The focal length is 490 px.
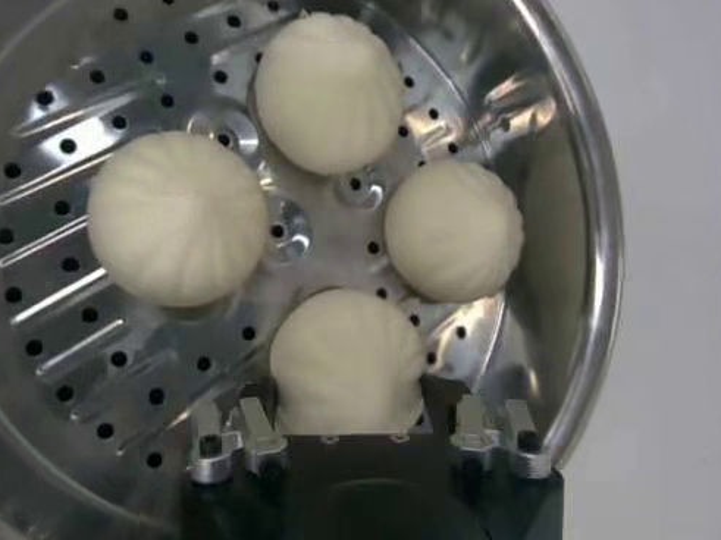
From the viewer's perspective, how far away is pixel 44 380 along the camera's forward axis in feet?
0.630

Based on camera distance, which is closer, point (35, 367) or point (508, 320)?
point (35, 367)

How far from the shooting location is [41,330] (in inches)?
7.67

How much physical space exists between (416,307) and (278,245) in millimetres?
82

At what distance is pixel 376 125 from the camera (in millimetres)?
227

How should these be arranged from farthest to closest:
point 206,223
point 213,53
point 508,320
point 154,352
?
point 508,320 → point 213,53 → point 154,352 → point 206,223

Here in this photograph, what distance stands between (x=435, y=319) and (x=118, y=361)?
16.1cm

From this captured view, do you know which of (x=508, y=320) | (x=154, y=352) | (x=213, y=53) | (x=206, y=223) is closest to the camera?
(x=206, y=223)

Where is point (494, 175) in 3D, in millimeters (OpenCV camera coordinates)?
(71, -50, 263)

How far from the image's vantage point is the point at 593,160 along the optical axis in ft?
0.726

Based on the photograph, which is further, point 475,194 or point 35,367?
point 475,194

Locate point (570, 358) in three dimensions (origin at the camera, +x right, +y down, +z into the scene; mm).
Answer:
(95, 41, 225)

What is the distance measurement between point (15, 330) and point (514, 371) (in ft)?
0.782

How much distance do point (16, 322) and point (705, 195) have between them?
467 millimetres

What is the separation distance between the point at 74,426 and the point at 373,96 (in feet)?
0.633

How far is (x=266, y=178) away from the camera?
0.245 meters

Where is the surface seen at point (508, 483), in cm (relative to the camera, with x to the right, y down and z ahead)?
(4.4, 6.4, 14.6)

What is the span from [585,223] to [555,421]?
0.090 m

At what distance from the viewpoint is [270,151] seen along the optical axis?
0.811 ft

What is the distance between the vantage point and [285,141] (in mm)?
229

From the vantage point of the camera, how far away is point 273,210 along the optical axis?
0.803 ft

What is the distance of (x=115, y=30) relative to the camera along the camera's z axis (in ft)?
0.731

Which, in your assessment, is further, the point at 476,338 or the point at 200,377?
the point at 476,338
